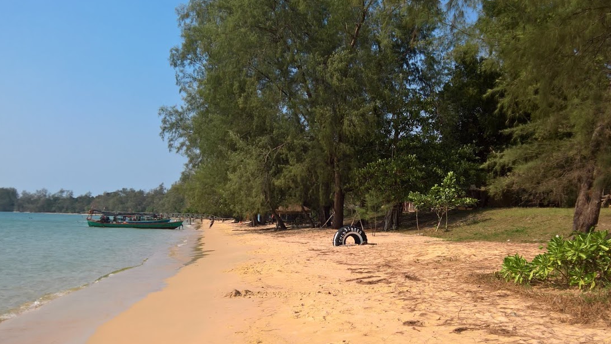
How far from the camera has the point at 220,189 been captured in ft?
91.9

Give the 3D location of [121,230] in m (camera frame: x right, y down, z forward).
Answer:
(-17.47, 5.59, 50.05)

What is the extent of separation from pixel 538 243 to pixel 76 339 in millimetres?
12167

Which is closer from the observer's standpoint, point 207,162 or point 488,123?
point 488,123

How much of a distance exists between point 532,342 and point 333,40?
69.0 feet

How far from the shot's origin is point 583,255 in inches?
260

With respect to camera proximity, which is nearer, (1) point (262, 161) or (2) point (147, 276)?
(2) point (147, 276)

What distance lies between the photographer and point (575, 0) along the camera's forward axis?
7.95m

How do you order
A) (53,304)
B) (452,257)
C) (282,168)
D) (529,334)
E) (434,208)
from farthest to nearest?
(282,168) > (434,208) > (452,257) > (53,304) > (529,334)

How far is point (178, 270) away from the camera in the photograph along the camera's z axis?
47.6ft

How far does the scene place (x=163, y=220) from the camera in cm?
5266

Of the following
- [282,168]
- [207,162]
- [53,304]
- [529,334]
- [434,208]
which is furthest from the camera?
[207,162]

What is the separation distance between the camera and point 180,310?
314 inches

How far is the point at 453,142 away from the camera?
2490 centimetres

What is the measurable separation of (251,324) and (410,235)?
47.8ft

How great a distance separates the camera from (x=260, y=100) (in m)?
24.0

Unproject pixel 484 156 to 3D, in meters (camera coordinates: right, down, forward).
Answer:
(9.19, -0.80, 26.43)

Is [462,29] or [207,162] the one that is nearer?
[462,29]

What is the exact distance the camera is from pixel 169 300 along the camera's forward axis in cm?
907

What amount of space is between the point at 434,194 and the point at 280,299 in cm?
1432

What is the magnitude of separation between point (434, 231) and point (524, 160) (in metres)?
6.54

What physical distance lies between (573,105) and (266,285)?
810 centimetres

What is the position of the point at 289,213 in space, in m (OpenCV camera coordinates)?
(-1.47, 3.83, 48.07)
